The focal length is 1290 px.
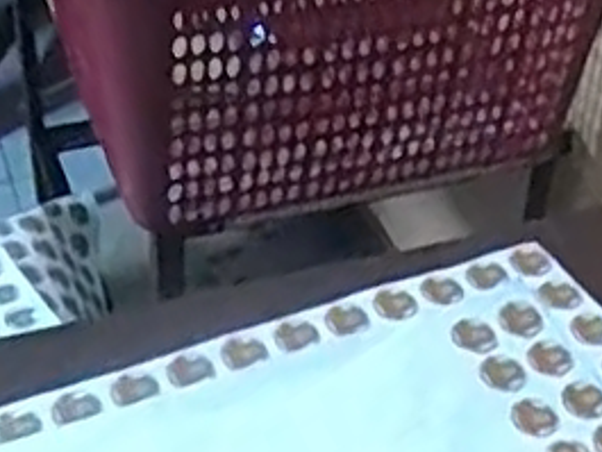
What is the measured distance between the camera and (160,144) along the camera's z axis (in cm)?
113.2

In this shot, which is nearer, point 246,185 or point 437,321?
point 437,321

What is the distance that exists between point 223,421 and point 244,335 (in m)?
0.07

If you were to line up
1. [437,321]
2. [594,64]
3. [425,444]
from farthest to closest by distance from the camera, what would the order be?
1. [594,64]
2. [437,321]
3. [425,444]

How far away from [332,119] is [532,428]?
0.41 m

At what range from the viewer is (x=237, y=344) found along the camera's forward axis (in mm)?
887

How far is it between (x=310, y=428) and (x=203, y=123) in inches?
14.61

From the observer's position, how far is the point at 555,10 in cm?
115.6

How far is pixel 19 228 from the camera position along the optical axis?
1.39 m

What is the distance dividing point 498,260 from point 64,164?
4.377 ft

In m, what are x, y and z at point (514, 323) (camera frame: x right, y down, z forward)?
(0.152, 0.069, 0.922)

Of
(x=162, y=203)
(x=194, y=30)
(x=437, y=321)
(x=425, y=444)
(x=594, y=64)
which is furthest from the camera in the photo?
(x=594, y=64)

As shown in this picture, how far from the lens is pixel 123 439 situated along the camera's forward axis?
83.6cm

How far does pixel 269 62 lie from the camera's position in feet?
3.59

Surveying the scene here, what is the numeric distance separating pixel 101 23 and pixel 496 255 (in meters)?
0.36

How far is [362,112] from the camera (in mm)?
1166

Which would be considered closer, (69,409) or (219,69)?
(69,409)

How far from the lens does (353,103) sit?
1152mm

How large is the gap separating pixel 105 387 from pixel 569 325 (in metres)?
0.33

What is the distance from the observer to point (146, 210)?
1.19m

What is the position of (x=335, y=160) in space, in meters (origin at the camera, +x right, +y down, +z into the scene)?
(0.032, -0.062, 1.204)

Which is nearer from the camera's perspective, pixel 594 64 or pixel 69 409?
pixel 69 409

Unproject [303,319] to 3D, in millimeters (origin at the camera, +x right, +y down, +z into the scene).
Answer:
(2, 64, 906)
